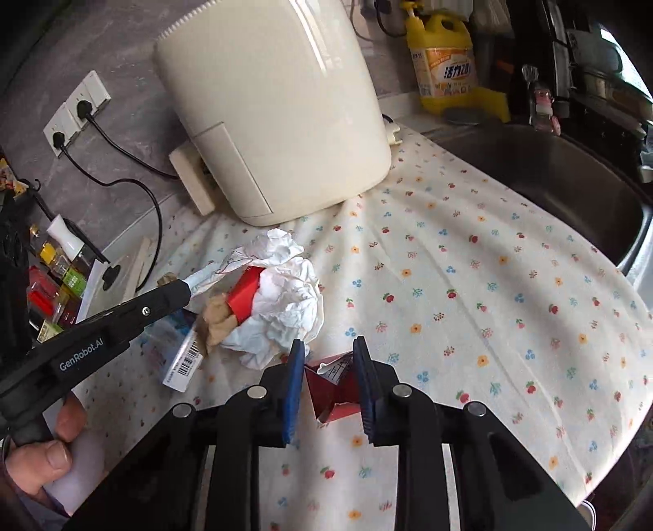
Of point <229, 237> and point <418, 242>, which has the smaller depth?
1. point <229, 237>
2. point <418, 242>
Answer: 2.
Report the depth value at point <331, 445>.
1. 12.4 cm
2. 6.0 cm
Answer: 1.
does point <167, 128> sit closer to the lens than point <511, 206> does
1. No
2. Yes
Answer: 1.
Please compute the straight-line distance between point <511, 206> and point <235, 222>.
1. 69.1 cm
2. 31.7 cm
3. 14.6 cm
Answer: 2.
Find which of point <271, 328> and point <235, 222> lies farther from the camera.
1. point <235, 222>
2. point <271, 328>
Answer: 1.
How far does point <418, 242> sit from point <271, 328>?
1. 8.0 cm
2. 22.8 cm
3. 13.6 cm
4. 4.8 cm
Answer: 3.
